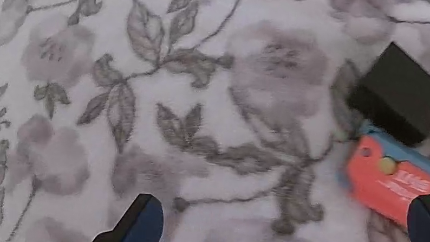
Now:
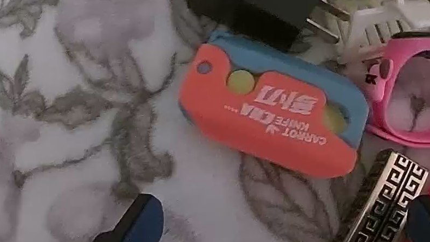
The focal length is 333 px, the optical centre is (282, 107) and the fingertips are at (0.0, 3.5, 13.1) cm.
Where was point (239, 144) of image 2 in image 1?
[378, 207]
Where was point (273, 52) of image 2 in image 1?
[404, 147]
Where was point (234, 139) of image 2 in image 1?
[376, 203]
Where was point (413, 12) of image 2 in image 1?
out of view
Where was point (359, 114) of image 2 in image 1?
out of view
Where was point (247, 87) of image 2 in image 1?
[390, 169]
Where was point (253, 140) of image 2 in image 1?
[390, 205]
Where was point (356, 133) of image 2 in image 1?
out of view
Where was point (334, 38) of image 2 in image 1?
out of view
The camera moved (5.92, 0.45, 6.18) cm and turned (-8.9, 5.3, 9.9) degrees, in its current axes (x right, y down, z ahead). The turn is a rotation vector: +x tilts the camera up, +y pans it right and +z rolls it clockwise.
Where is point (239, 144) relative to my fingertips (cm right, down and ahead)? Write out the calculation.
Same point in image 1: (378, 207)
Lens distortion: too large to triangulate
Estimated depth ≈ 12.2 cm
Right of the camera = (x - centre x) · depth / focal length = (239 - 282) · 12.2 / 333 = -1.6 cm
Down from the camera = (y - centre y) · depth / focal length = (144 - 107) · 12.2 / 333 = 1.4 cm
From the fingertips = (right, down, depth) - fingertips = (-1.6, 1.4, 12.2) - (0.0, 3.5, 13.1) = (-1.6, -2.1, -0.9) cm
Between the fingers? no
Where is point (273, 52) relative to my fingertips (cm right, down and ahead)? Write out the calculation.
Same point in image 1: (404, 147)
Lens distortion: too large to triangulate
Estimated depth ≈ 12.8 cm
Right of the camera = (x - centre x) · depth / focal length = (273 - 282) · 12.8 / 333 = -0.3 cm
Down from the camera = (y - centre y) · depth / focal length = (52 - 107) · 12.8 / 333 = -2.1 cm
From the fingertips = (right, down, depth) - fingertips = (-0.3, -2.1, 12.8) - (0.0, 3.5, 13.1) = (-0.3, -5.6, -0.3) cm
Between the fingers? no
